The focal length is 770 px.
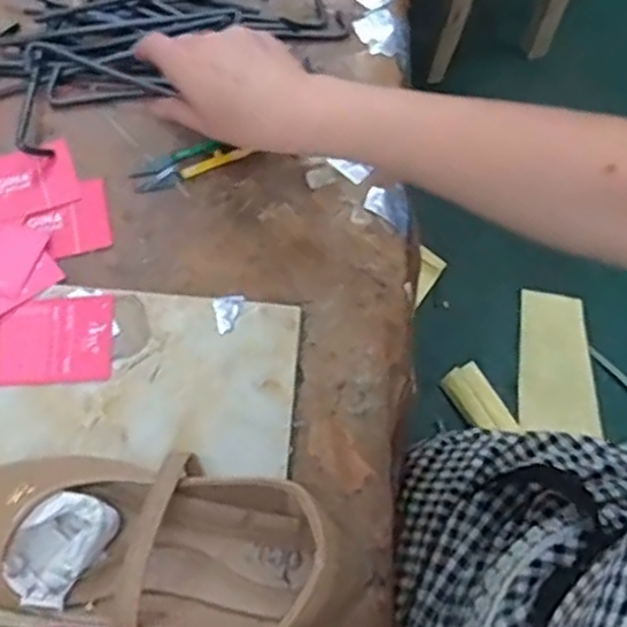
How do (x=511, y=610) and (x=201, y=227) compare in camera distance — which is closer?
(x=511, y=610)

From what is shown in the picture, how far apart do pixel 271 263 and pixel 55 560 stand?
0.712 feet

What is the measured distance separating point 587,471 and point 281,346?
22.0cm

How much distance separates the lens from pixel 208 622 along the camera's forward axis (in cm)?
43.0

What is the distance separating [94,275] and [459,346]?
88.9 centimetres

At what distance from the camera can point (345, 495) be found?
474mm

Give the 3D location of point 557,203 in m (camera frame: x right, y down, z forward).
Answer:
(0.130, -0.059, 0.407)

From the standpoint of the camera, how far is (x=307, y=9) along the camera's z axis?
24.18 inches

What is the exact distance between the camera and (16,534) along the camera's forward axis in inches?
16.38

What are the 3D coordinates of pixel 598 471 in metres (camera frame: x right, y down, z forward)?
(0.188, 0.100, 0.532)

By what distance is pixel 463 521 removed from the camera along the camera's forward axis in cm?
54.0

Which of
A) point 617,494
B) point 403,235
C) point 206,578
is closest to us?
point 206,578

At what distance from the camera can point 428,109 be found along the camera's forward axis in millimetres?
429

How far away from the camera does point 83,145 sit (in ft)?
1.81

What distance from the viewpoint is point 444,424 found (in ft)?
4.05

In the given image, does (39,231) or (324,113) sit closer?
(324,113)

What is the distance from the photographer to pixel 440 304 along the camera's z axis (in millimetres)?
1317

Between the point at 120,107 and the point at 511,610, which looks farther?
the point at 120,107

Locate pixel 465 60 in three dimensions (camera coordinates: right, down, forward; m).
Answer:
(0.306, -0.509, 1.492)

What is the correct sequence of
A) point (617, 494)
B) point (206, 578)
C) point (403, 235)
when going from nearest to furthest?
1. point (206, 578)
2. point (617, 494)
3. point (403, 235)

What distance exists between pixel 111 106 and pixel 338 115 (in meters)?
0.21

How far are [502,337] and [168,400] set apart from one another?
3.008 feet

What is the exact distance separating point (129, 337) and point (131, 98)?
0.635ft
